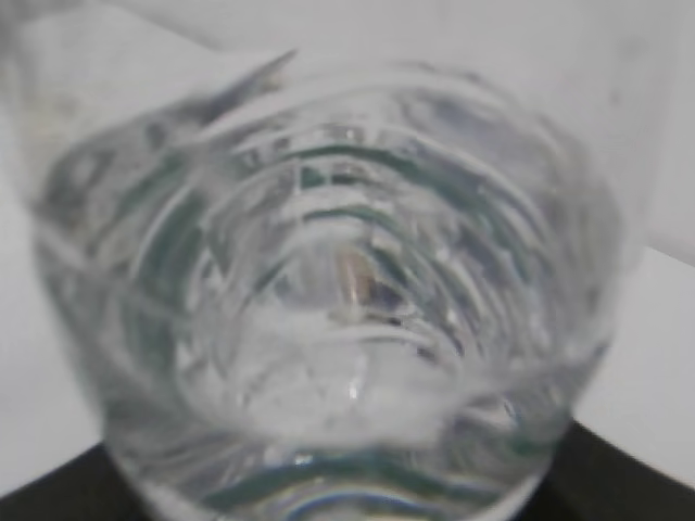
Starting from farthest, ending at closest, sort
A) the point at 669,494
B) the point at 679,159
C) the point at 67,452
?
1. the point at 679,159
2. the point at 67,452
3. the point at 669,494

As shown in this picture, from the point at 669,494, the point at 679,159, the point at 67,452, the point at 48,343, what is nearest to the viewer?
the point at 669,494

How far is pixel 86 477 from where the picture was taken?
67mm

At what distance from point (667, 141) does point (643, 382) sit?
191mm

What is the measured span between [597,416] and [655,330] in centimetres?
10.2

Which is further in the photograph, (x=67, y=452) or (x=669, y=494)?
(x=67, y=452)

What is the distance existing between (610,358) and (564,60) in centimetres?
23.7

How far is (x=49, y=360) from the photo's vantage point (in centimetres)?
34.9

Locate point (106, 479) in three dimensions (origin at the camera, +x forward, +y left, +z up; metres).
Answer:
(0.066, 0.030, -0.030)

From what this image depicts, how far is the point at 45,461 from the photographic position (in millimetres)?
301

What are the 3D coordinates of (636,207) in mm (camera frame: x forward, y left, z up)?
(470, -251, 29)

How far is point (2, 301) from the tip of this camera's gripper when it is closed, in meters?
0.359

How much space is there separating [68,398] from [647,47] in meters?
0.467

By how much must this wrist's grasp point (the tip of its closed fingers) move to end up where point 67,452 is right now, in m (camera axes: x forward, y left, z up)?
(0.185, 0.159, -0.095)

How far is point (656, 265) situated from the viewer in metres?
0.462

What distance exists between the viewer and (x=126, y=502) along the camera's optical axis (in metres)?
0.061

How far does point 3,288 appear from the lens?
1.280ft

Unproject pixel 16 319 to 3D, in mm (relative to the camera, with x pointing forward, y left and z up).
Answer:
(371, 230, -54)

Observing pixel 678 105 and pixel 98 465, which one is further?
pixel 678 105

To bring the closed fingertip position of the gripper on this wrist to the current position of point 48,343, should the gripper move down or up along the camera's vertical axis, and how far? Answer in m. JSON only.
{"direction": "down", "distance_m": 0.043}

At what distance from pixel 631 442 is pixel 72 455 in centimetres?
33.6

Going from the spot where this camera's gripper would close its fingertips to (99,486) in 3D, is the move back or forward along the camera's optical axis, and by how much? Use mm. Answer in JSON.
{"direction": "back", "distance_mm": 56}

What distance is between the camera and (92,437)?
1.027 ft

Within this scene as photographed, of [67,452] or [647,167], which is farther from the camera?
[647,167]

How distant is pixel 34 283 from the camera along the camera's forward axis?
395mm

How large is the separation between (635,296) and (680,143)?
0.125m

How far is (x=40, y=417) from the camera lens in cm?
32.0
